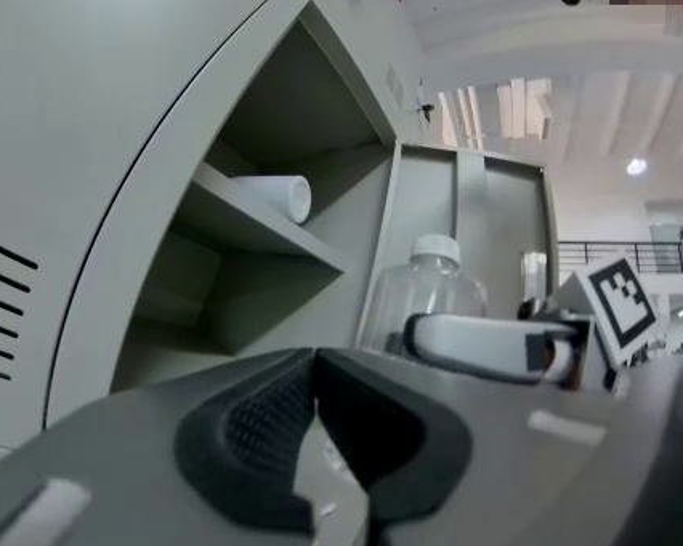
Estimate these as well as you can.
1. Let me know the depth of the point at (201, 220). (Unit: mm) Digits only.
286
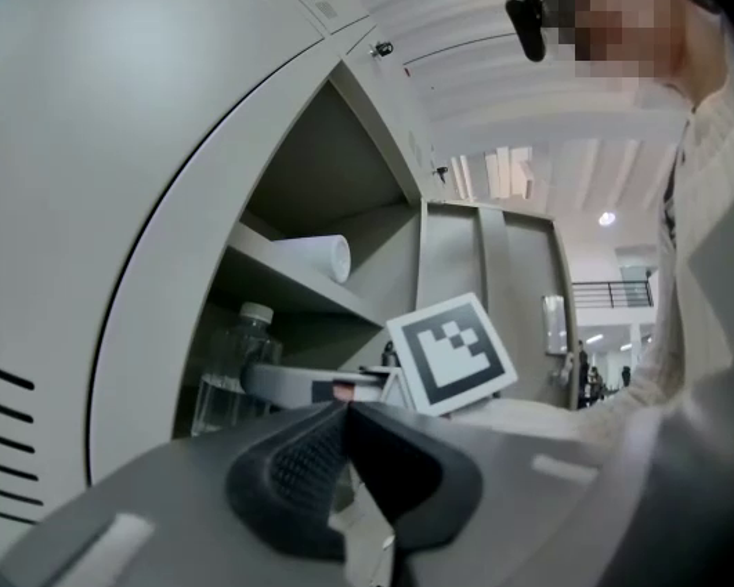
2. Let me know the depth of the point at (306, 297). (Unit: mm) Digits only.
234
